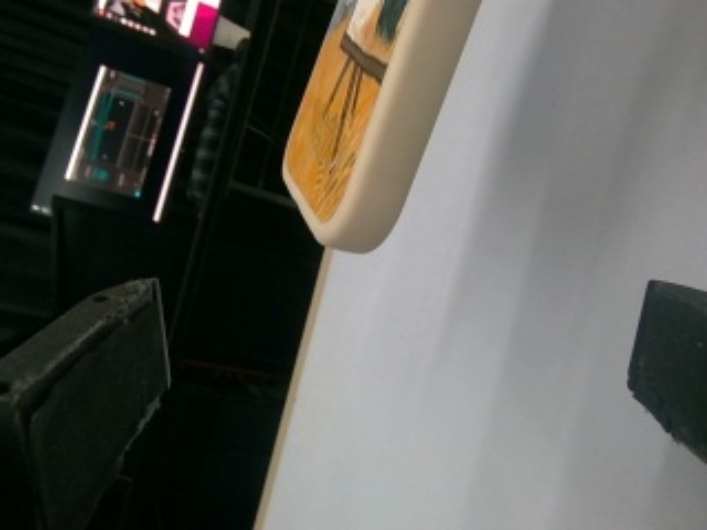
Where in the image do you see a lit screen, and how far from the camera (in meters)? Answer "can't see it" if you can't see it. -> (124, 122), 1.500 m
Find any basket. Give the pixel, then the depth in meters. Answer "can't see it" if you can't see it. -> can't see it
Which is nearer in depth, the spot at pixel (655, 458) or the spot at pixel (272, 292)? -> The spot at pixel (655, 458) is nearer.
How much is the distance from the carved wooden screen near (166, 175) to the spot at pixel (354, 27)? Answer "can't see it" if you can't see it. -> can't see it
Camera-to-spot at pixel (62, 184) range? -> 1.456 m from the camera.
